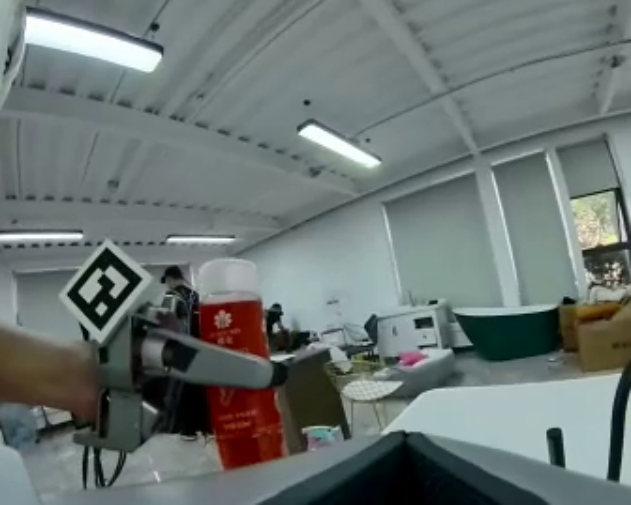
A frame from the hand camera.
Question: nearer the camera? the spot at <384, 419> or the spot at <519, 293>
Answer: The spot at <384, 419>

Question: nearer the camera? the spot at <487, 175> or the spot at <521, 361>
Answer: The spot at <521, 361>

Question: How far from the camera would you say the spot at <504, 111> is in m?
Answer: 2.61 metres

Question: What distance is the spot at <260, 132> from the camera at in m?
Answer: 2.89 metres

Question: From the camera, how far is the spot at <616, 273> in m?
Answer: 2.24 metres

